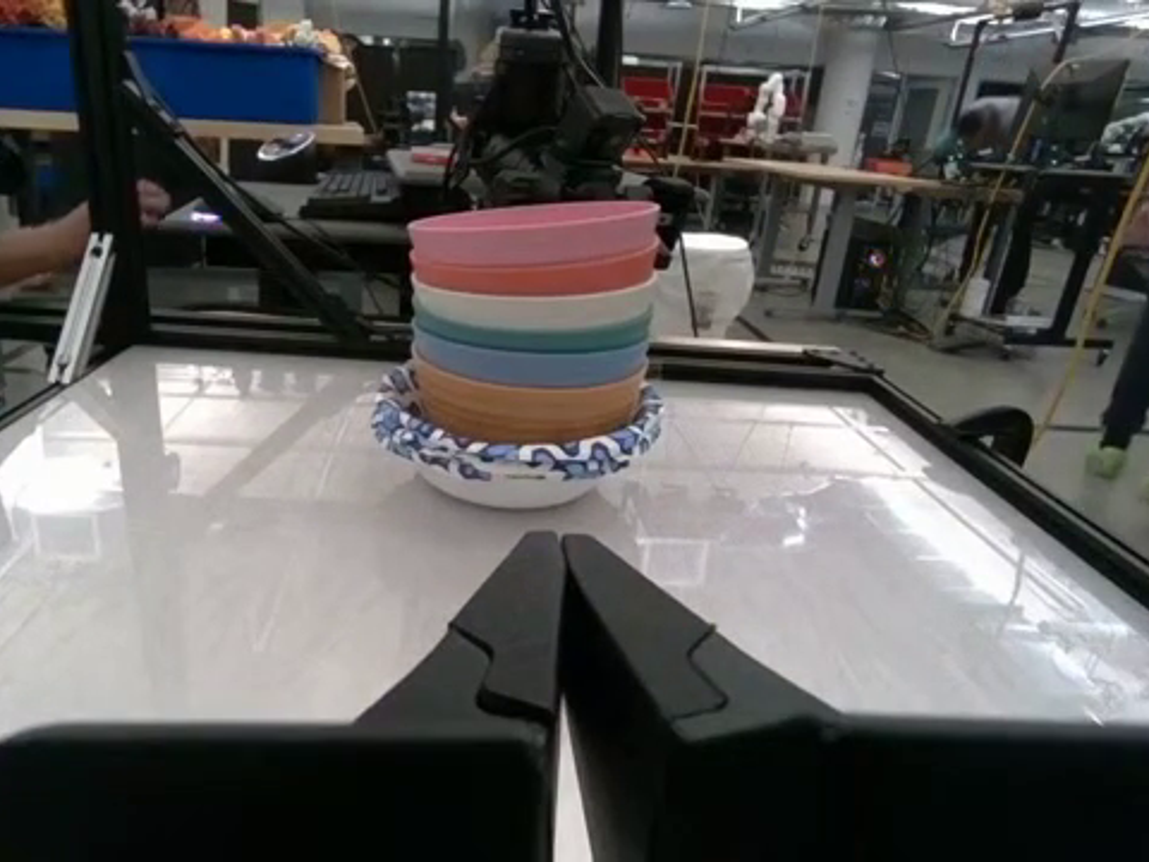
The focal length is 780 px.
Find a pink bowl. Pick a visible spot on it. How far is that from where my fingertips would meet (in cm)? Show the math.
Where the fingertips would meet: at (556, 568), depth ≈ 10.9 cm
Pink bowl: at (544, 235), depth ≈ 43.4 cm
Ahead = object depth - fingertip depth = 43.4 - 10.9 = 32.5 cm
Right of the fingertips ≈ 2.5 cm
Down from the fingertips ≈ -13.1 cm
Distance = √(ahead² + right² + down²) = √(32.5² + 2.5² + (-13.1)²) = 35.1 cm
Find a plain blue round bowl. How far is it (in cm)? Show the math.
Position in the image: (496, 367)
Edges: (418, 353), (640, 367)
Size in the image = √((640 - 418)² + (367 - 353)²) = 222 px
Real size ≈ 14.3 cm
Distance from the camera = focal length · real size / size in the image = 780 · 14.3 / 222 = 50.2 cm
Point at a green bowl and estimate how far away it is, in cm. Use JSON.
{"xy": [597, 338], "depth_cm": 46.7}
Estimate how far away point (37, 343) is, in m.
0.776
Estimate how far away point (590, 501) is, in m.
0.547
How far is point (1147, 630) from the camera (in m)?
0.429
